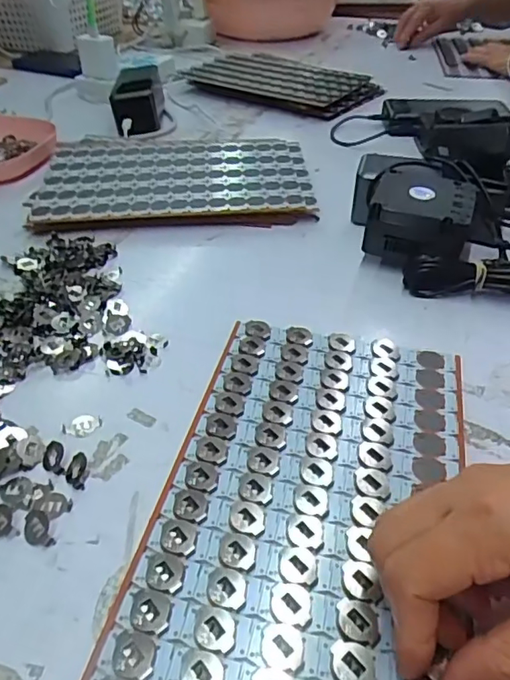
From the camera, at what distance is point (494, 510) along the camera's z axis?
7.76 inches

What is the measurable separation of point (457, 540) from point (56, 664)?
17.5cm

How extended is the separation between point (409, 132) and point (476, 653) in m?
0.577

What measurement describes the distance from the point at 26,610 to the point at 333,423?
0.184 metres

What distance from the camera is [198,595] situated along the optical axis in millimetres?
246

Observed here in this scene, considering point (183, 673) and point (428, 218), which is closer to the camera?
point (183, 673)

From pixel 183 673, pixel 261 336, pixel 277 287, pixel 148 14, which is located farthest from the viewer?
pixel 148 14

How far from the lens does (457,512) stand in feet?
0.674

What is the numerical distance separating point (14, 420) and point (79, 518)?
0.085m

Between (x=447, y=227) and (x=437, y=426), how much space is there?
162 mm

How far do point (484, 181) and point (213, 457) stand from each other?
1.090 feet

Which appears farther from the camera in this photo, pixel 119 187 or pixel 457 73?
pixel 457 73

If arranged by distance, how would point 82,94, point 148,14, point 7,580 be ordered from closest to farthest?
point 7,580
point 82,94
point 148,14

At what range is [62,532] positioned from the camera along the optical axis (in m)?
0.274

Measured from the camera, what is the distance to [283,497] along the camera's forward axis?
28.4 centimetres

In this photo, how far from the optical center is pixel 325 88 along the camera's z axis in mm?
769

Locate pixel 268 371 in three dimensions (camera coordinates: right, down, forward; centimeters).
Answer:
(0.9, 2.1, 35.5)

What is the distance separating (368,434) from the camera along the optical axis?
1.025 ft

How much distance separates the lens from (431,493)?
0.233 m

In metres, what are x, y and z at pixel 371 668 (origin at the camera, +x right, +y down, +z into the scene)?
(0.048, 0.137, 0.223)

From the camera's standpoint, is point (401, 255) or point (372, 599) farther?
point (401, 255)

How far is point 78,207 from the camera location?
0.508m

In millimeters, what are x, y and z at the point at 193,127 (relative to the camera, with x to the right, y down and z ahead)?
(-81, -282, 708)
